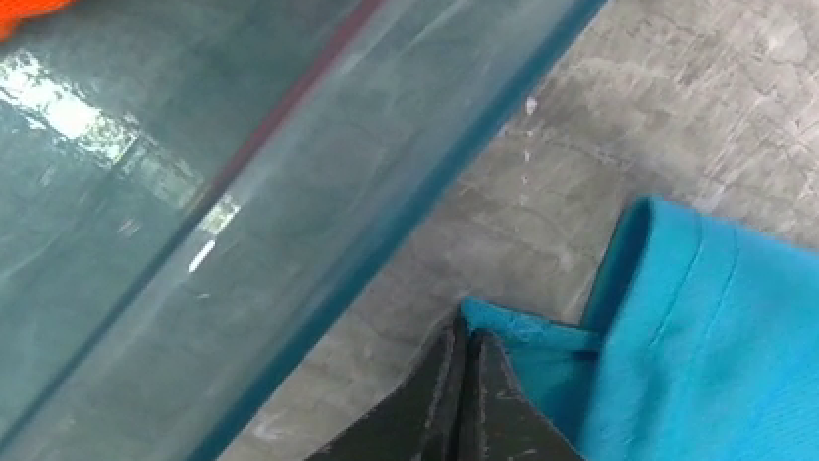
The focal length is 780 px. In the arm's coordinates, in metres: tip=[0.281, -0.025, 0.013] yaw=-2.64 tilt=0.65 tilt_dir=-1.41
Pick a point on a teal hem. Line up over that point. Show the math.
Teal hem: at (545, 348)
Spot straight below the gripper: (468, 339)
Gap right in the picture ≈ 0.015 m
Gap up in the picture ≈ -0.002 m
Picture right, in the arm's axes = (cos(yaw), sin(yaw)) = (cos(-2.64), sin(-2.64)) = (-0.877, -0.481)
Picture up, in the arm's axes = (-sin(yaw), cos(yaw)) = (0.481, -0.877)
Move = gap right · picture right + gap up · picture up = 0.015 · (-0.877, -0.481) + (-0.002) · (0.481, -0.877) = (-0.014, -0.005) m
Target = tip + move = (0.281, -0.025) + (-0.014, -0.005) = (0.267, -0.030) m
Distance to move = √((-0.014)² + (-0.005)²) = 0.015 m
Lined up to begin with (within 0.02 m)? 0.015 < 0.02, so yes
